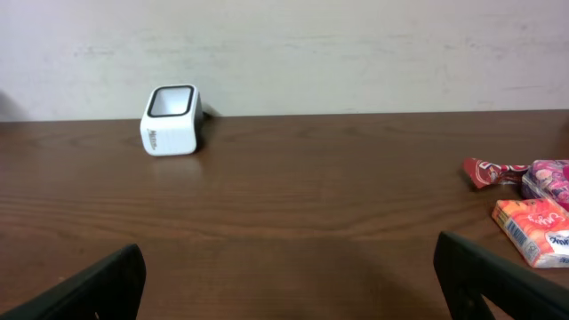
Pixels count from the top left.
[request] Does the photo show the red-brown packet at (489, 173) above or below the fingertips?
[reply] In the photo, the red-brown packet at (489, 173) is above the fingertips.
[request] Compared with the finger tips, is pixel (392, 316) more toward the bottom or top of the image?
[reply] Pixel (392, 316) is nearer the bottom of the image than the finger tips.
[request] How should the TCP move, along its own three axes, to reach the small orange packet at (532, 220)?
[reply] Go 253 millimetres right, 107 millimetres down and 168 millimetres forward.
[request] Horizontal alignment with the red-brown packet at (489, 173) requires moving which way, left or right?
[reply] Easy: right.
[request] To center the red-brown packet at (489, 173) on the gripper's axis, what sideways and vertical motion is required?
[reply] To center the red-brown packet at (489, 173) on the tool axis, the gripper moves 256 millimetres right and 93 millimetres down.
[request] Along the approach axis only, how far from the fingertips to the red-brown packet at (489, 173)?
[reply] That'd be 246 millimetres.
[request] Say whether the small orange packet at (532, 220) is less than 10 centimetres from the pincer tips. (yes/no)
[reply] No
